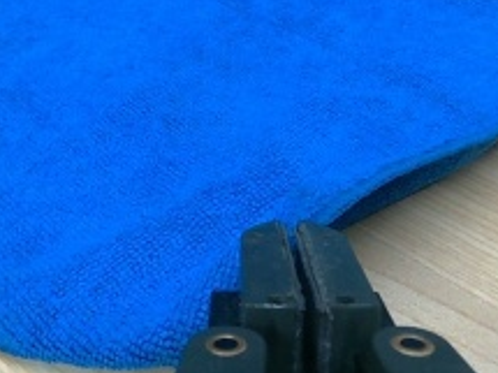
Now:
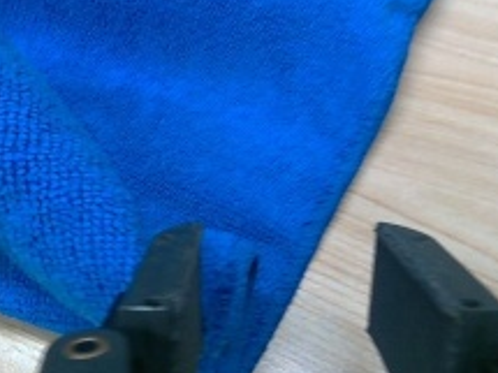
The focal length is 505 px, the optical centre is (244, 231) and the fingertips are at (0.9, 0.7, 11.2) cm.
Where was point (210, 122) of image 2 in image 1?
[449, 31]
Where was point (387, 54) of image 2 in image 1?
out of view
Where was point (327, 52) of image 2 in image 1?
out of view
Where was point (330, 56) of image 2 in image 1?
out of view
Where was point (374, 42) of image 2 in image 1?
out of view
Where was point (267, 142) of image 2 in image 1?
out of view
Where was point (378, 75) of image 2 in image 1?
out of view
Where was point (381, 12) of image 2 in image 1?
out of view
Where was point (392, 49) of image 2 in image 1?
out of view
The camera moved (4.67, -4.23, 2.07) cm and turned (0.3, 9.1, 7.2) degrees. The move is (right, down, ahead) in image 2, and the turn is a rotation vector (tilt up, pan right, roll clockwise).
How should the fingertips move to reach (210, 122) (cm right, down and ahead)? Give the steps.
In image 1: (449, 31)
Lens distortion: small
With the camera's turn undone = (449, 31) rotated by (-0.3, -9.1, -7.2) degrees = (336, 25)
Disparity in x = 336 − 210 = 126 px
Pixels from centre = 336 − 244 = 92 px
Depth = (focal length × move right − pixels from centre × move ahead) ÷ disparity = (505 × 4.67 − 92 × 2.07) ÷ 126 = (2358.35 − 190.44) ÷ 126 = 2167.91 ÷ 126 = 17.2 cm
Right of the camera = (x − centre x) × depth ÷ focal length = (210 − 244) × 17.2 ÷ 505 = -1.2 cm
Down from the camera = (y − centre y) × depth ÷ focal length = (122 − 231) × 17.2 ÷ 505 = -3.7 cm
From the fingertips = (right, down, depth) − fingertips = (-1.2, -3.7, 17.2) − (0.9, 0.7, 11.2) = (-2.1, -4.4, 6.0) cm
Would the fingertips close on that exact spot? no
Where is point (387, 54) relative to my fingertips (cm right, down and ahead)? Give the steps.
In image 1: out of view, so can't triangulate
Estimated depth ≈ 16.5 cm
Right of the camera = (x − centre x) × depth ÷ focal length = (387 − 244) × 16.5 ÷ 505 = 4.7 cm
Down from the camera = (y − centre y) × depth ÷ focal length = (54 − 231) × 16.5 ÷ 505 = -5.8 cm
From the fingertips = (right, down, depth) − fingertips = (4.7, -5.8, 16.5) − (0.9, 0.7, 11.2) = (3.8, -6.5, 5.3) cm
Would the fingertips close on that exact spot? no
